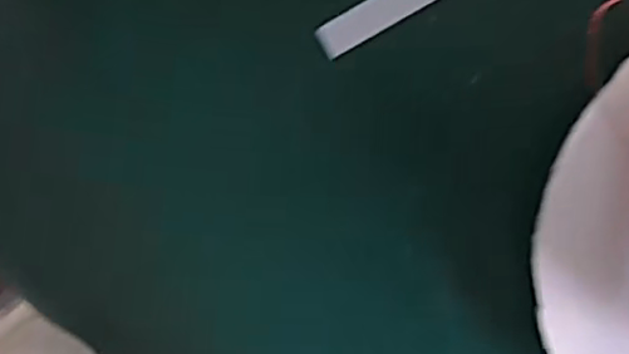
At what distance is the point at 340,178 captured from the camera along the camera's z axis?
0.332m

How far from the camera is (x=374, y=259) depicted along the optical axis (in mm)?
331

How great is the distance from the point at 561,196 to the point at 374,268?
0.082 metres

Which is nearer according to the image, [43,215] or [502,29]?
[502,29]

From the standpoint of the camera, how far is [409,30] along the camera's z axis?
32.5cm

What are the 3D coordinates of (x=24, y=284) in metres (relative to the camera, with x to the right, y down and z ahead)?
(-0.125, 0.046, 0.356)

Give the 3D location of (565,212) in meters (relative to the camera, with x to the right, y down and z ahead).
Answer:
(0.097, 0.014, 0.302)

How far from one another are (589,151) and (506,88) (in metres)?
0.044

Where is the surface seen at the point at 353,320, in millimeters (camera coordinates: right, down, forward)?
(17, 60, 334)

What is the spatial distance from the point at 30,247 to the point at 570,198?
0.746ft

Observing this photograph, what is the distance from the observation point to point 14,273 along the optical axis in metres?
0.356

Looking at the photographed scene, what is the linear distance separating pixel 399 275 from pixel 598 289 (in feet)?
0.259

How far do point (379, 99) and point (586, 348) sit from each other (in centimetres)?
12.9

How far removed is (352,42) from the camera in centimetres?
32.5

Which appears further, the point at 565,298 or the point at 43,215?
the point at 43,215

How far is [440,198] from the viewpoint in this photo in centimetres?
32.6

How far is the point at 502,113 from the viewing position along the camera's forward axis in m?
0.323

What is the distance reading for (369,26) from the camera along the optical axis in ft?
1.067

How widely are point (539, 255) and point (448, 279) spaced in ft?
0.133

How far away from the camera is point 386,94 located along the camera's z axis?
0.326m
